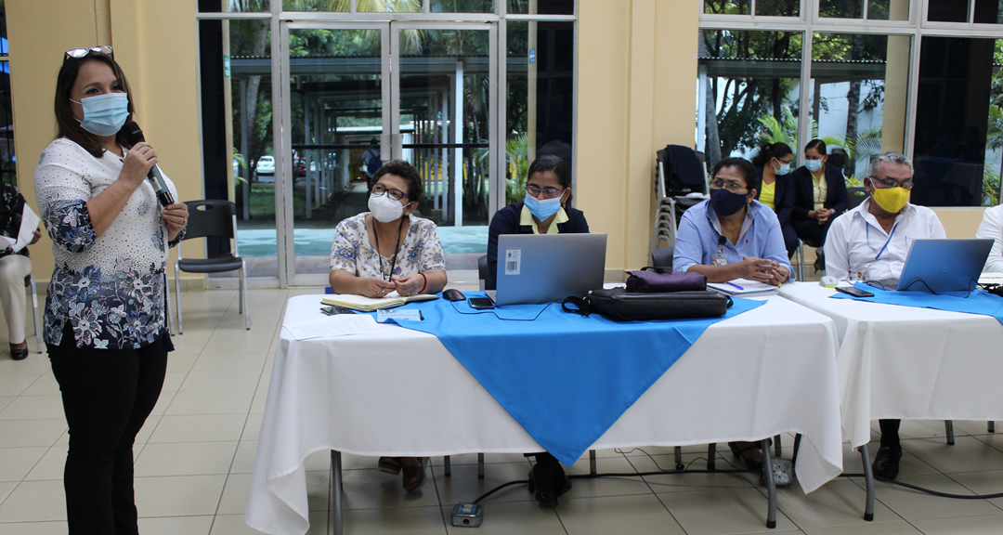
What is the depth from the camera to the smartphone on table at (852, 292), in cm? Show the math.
Edges: (837, 286), (871, 297)
Actual size across the view ≈ 14.3 cm
Size in pixels = √((871 - 837)² + (297 - 286)²) = 36 px
Focal length ≈ 750 px
Depth = focal length × actual size / size in pixels = 750 × 14.3 / 36 = 297.9 cm
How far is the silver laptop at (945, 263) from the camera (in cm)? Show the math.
Edges: (896, 289), (993, 240)
Actual size across the view ≈ 41.9 cm
Size in pixels = √((993 - 896)² + (289 - 240)²) = 109 px
Depth = focal length × actual size / size in pixels = 750 × 41.9 / 109 = 288.3 cm
